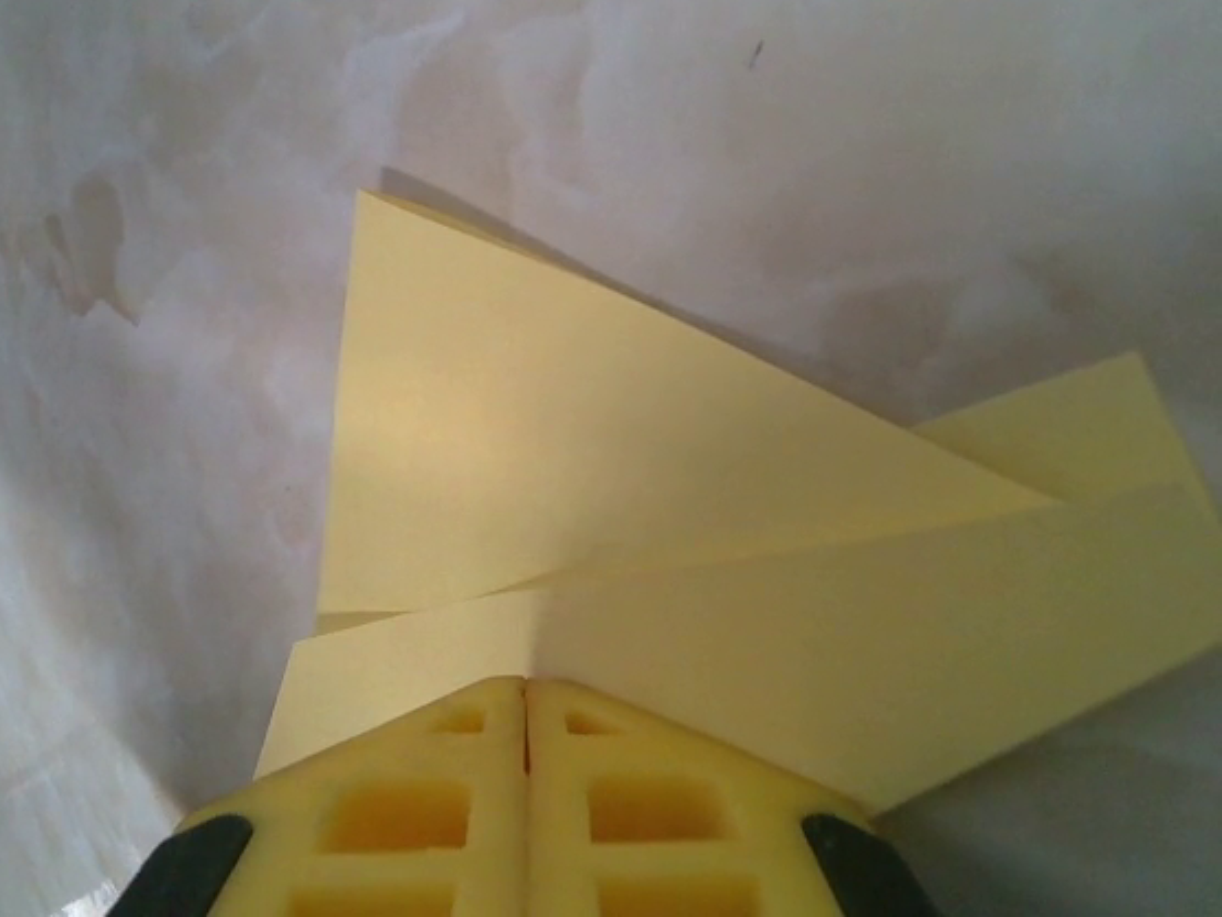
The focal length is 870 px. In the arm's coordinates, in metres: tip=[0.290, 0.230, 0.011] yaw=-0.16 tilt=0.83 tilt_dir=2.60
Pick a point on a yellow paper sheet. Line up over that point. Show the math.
Yellow paper sheet: pixel (878, 665)
Where the gripper would land: (539, 717)
Gap right in the image ~ 0.035 m
Gap up in the image ~ 0.019 m
Image right, in the arm's axes = (cos(yaw), sin(yaw)) = (cos(-0.16), sin(-0.16)) = (0.987, -0.159)
Image up, in the arm's axes = (-sin(yaw), cos(yaw)) = (0.159, 0.987)
Move = gap right * image right + gap up * image up = 0.035 * (0.987, -0.159) + 0.019 * (0.159, 0.987) = (0.038, 0.013) m
Goal = tip + move = (0.290, 0.230) + (0.038, 0.013) = (0.328, 0.243) m
Distance to move = sqrt(0.038**2 + 0.013**2) = 0.040 m
Lined up already (within 0.02 m)? 0.040 >= 0.02, so no
